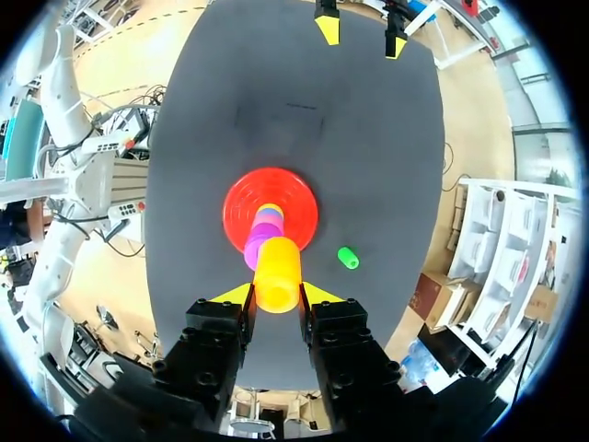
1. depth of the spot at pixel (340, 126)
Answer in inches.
13.1 in.
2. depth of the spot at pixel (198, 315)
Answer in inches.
2.9 in.
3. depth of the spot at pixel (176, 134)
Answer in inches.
12.9 in.
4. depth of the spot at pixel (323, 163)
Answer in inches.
13.6 in.
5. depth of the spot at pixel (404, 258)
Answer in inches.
15.0 in.
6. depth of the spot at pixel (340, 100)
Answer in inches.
12.7 in.
